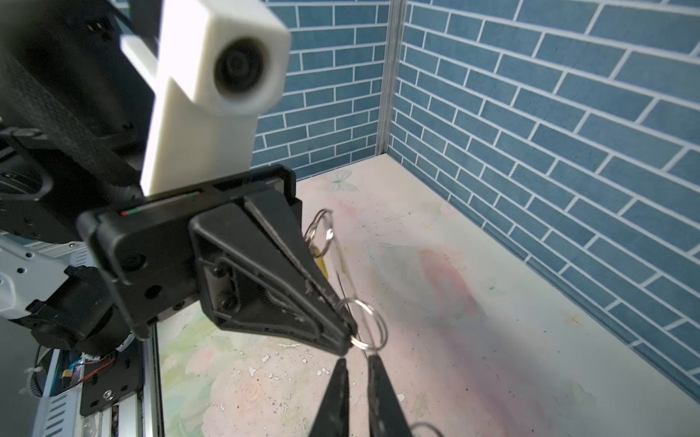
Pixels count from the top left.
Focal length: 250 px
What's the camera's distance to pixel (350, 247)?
Roughly 22.5 inches.
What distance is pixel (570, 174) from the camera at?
Roughly 18.2 inches.
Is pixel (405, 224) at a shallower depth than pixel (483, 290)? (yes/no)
No.
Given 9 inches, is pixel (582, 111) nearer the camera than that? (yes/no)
No.
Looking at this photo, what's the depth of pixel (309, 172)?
Roughly 31.6 inches.
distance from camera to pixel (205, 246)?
Roughly 3.9 inches.
